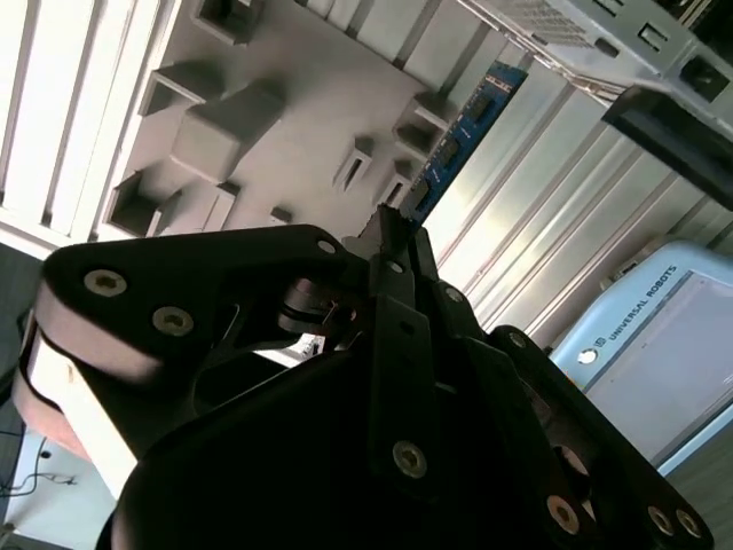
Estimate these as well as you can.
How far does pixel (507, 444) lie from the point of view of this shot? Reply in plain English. Approximately 7.7 cm.
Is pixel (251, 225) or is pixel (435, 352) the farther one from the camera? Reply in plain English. Pixel (251, 225), it's more distant.
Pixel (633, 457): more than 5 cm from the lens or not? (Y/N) Y.
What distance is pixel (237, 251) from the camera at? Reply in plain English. 9.9 cm or so.
